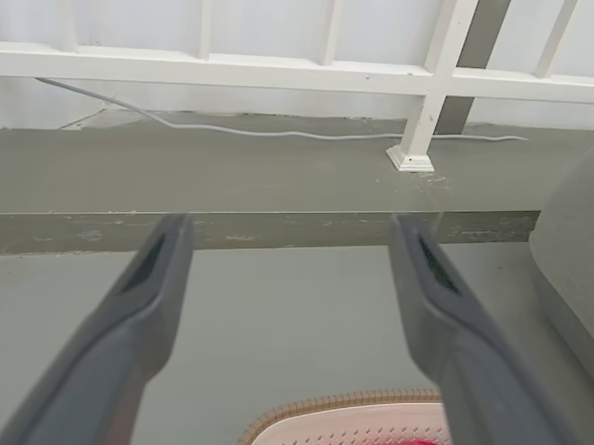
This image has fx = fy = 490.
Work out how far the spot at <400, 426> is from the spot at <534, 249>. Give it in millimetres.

approx 360 millimetres

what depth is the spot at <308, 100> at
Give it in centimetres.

About 102.7 centimetres.

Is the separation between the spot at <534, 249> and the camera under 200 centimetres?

Yes

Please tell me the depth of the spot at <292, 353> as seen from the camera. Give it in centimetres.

The depth is 64.4 centimetres.

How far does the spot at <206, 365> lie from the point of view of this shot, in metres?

Looks like 0.610 metres.

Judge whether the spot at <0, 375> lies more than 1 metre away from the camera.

No

